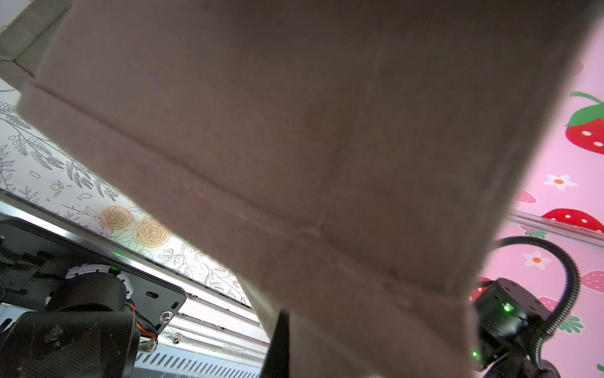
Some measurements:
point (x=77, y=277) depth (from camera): 229 millimetres
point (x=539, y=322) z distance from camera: 255 millimetres
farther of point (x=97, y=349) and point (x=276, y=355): point (x=97, y=349)
